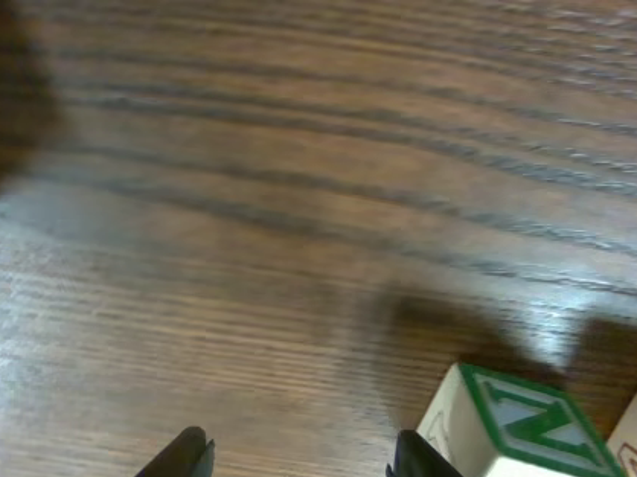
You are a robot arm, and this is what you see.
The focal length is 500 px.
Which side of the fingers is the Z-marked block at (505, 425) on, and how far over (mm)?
Right 40 mm.
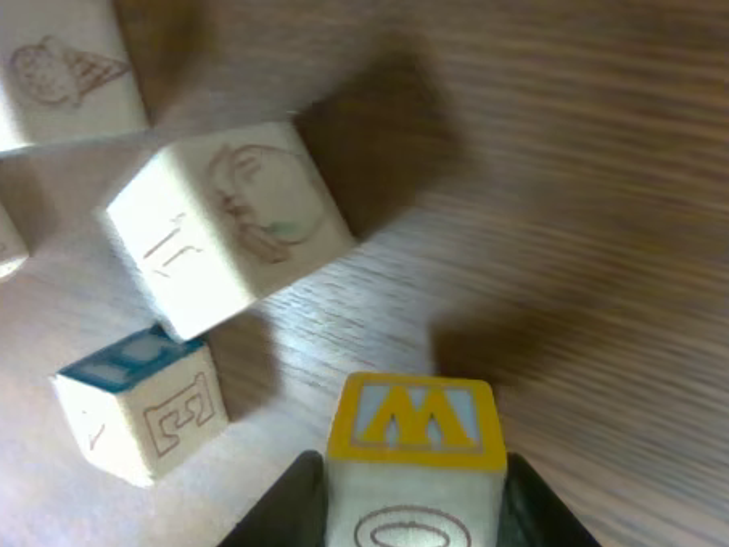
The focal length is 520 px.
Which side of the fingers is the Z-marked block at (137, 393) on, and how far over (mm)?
Left 71 mm.
